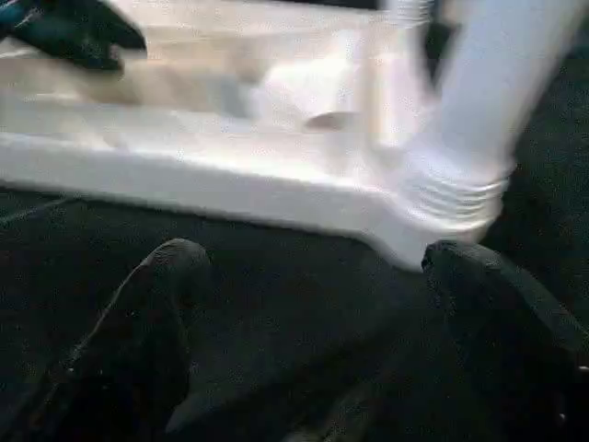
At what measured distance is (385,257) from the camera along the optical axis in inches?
9.41

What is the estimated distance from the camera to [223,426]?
161mm

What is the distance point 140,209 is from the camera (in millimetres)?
250

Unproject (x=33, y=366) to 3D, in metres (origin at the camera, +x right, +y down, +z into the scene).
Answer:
(-0.122, 0.066, 0.170)

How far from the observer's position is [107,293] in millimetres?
201

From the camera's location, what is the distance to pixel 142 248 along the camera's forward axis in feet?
0.742

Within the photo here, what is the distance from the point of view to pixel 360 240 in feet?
0.809

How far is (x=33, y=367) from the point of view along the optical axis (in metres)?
0.169

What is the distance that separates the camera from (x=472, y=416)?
17.5 centimetres

